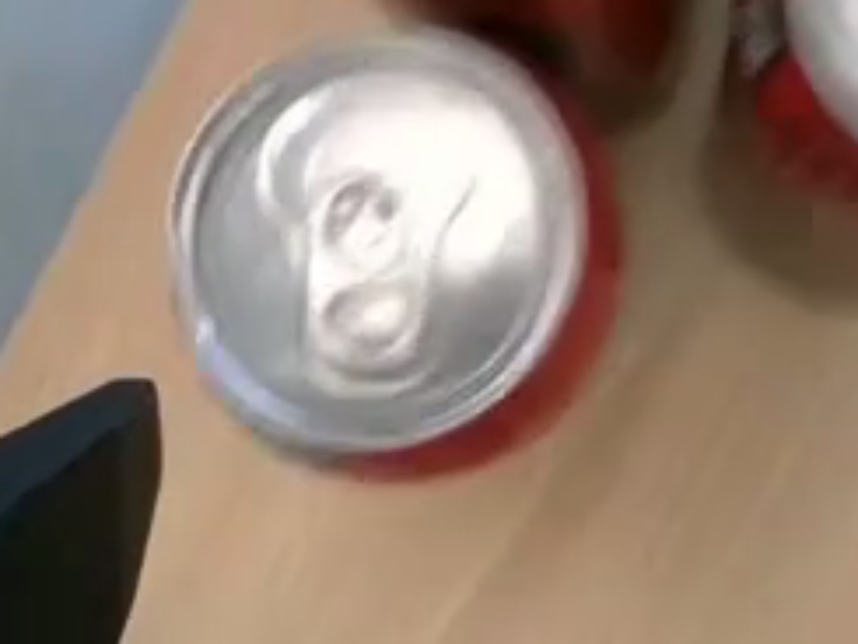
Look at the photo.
<question>Quick one: is the silver lid @ column 376, row 194 under 0.025m wide? (Y/N)</question>
<answer>N</answer>
<question>From the camera, how far is the silver lid @ column 376, row 194? [meters]</question>
<answer>0.142m</answer>
